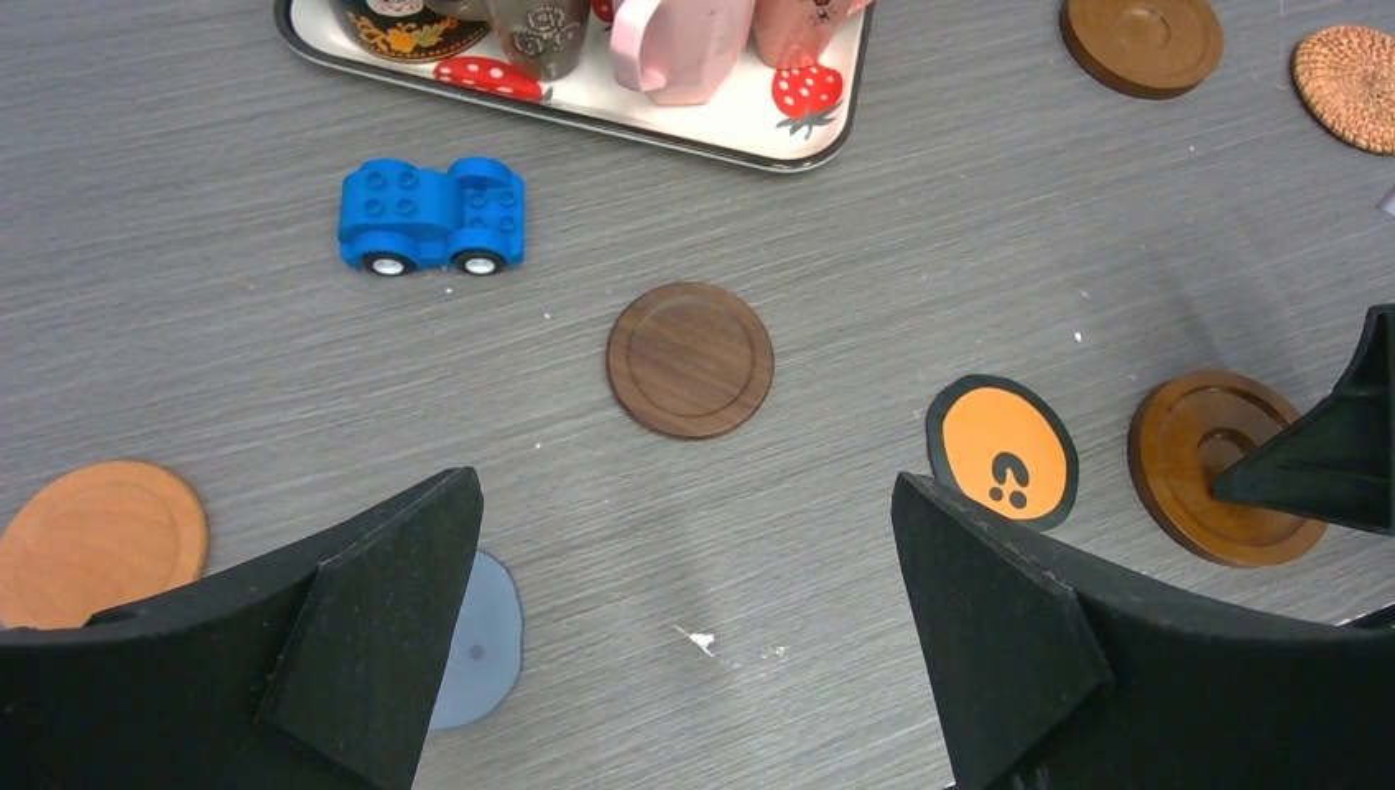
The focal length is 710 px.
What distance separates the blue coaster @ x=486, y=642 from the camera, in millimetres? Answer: Its depth is about 334mm.
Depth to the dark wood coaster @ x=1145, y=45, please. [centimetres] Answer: It's 47.8cm away.
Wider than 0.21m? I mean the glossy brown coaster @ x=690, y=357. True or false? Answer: false
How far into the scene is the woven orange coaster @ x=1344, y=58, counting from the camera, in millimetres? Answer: 494mm.
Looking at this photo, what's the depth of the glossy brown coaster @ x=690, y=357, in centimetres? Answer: Around 38.3cm.
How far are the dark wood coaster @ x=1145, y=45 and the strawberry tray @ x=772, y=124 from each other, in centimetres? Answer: Around 27.2cm, point to point.
